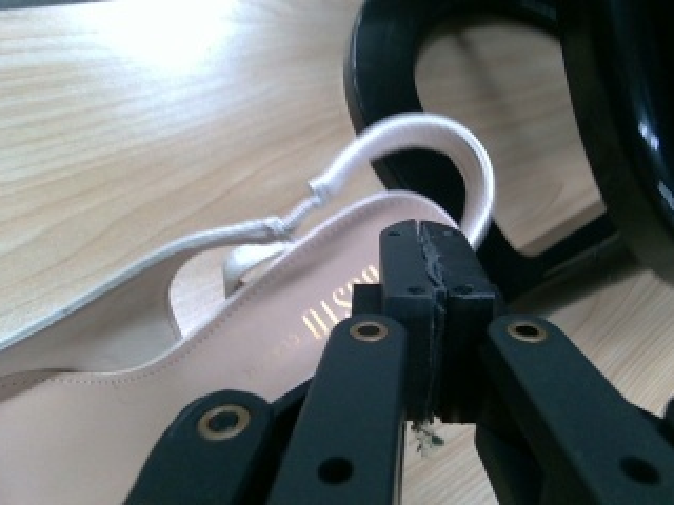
From the viewpoint of this photo, pixel x=114, y=430 is 0.149m away.
The range from the camera to pixel x=373, y=344 is 0.072m.
The segment joining pixel x=196, y=198 and pixel x=100, y=116 has a length of 0.057m.
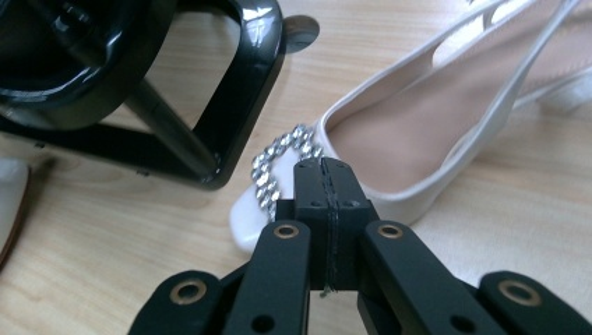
From the viewpoint of this photo, pixel x=222, y=268 is 0.178m away.
The range from the camera to pixel x=133, y=300 is 0.182m.
The segment joining pixel x=20, y=180 and pixel x=550, y=232 has a length of 0.344m.
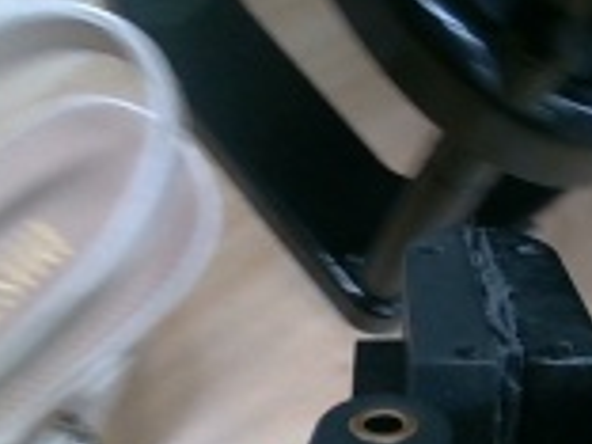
From the viewpoint of this photo, pixel x=229, y=275 is 0.239m away.
The range from the camera to the shoe rack at x=252, y=115 is 0.251m.
The segment joining the shoe rack at x=252, y=115 and pixel x=555, y=149 has a length of 0.116m.
